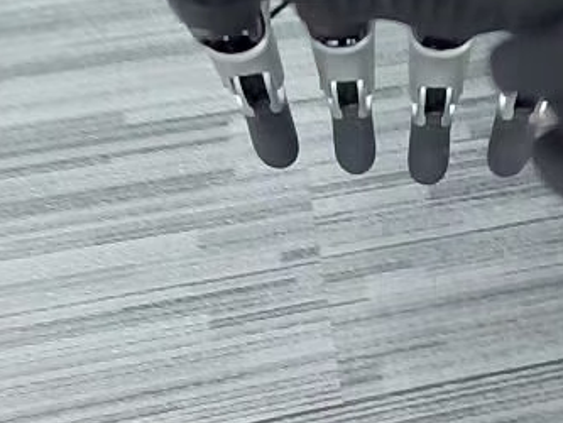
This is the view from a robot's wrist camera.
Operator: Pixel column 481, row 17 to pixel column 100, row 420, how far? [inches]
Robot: 23.4
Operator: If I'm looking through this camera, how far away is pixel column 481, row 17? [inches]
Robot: 3.3
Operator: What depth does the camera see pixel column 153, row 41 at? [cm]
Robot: 77.5
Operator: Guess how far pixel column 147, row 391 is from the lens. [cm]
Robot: 57.8
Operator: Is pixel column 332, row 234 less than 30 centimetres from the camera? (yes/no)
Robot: No
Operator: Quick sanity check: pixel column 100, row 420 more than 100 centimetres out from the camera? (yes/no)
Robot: No
